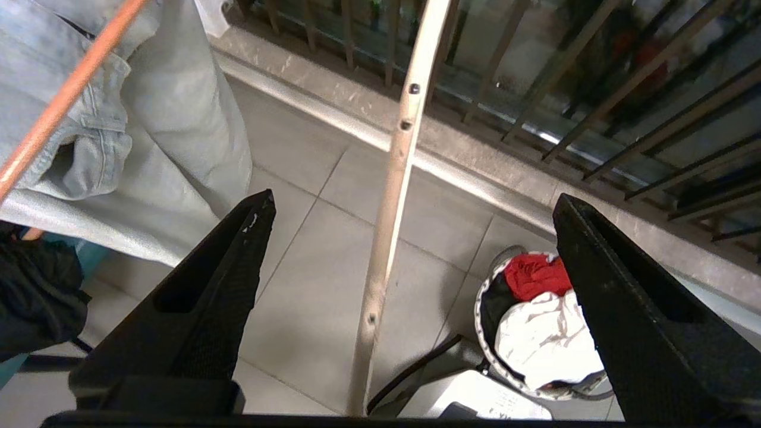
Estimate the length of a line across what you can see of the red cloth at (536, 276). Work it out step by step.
Physical size ~ 11.2 cm
Opposite edges: (532, 252), (539, 294)
Apparent size = sqrt((539 - 532)**2 + (294 - 252)**2) = 43 px
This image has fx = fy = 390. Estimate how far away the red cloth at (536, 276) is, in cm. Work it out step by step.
Depth = focal length * physical size / apparent size = 390 * 11.2 / 43 = 101.6 cm
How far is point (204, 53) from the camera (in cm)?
59.8
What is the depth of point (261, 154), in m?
1.441
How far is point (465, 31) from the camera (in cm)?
84.2
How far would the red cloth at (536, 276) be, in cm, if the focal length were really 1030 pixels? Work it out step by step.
Depth = focal length * physical size / apparent size = 1030 * 11.2 / 43 = 268.3 cm
